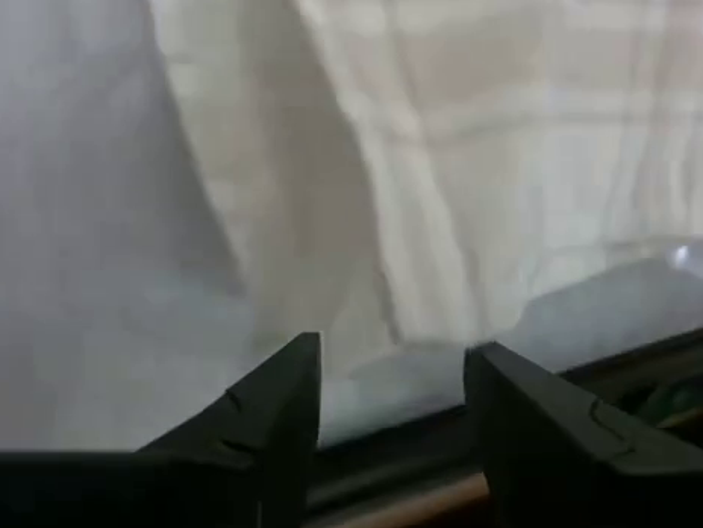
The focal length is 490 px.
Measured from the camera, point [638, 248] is 19.6cm away.
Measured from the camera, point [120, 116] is 12.0cm away.
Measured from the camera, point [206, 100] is 12.6cm away.
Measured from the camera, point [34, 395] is 13.1cm away.
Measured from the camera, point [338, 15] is 13.2cm away.
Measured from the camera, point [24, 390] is 13.0cm away.
